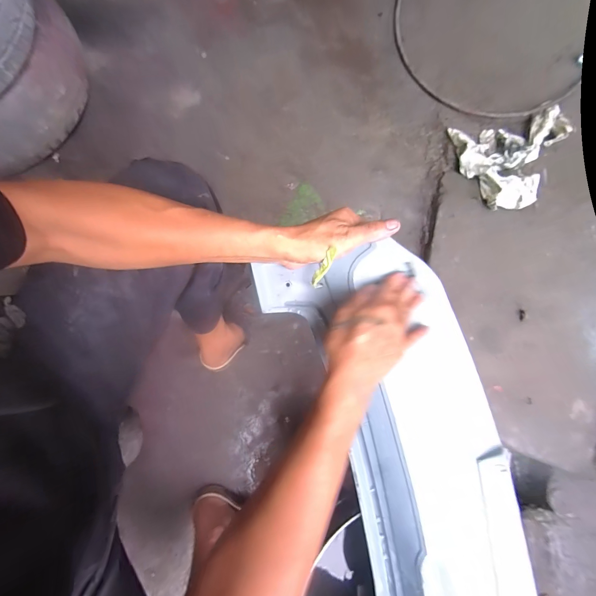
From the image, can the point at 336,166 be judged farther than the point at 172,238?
Yes

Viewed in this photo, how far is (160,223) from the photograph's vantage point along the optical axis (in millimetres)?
306

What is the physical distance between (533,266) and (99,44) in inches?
55.75

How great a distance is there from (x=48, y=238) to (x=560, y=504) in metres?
1.184

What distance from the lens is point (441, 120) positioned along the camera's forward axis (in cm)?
91.5

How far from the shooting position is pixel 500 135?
0.881m

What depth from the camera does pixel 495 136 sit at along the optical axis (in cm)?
88.6

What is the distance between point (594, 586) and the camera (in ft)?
2.400

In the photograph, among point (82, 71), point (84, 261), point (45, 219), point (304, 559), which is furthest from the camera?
point (82, 71)

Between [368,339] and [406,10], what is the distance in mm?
1265

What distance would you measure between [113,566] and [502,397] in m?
0.848

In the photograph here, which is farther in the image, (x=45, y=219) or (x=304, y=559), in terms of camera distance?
(x=45, y=219)

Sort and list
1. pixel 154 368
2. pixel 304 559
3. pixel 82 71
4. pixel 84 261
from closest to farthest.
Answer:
pixel 304 559, pixel 84 261, pixel 154 368, pixel 82 71

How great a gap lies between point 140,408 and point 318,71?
110.0cm

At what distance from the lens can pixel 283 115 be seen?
2.974 feet

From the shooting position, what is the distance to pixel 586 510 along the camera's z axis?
2.456ft

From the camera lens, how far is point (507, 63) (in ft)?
3.059

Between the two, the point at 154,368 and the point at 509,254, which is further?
the point at 509,254

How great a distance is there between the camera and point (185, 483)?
705 millimetres

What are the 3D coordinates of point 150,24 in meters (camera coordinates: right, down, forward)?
(-0.461, -0.856, 0.931)

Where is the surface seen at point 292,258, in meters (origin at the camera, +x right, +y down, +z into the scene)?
(-0.006, -0.046, 0.349)

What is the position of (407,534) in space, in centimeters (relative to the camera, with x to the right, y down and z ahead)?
(13.2, 28.5, 35.9)

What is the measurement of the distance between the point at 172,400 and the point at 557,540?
1026 millimetres
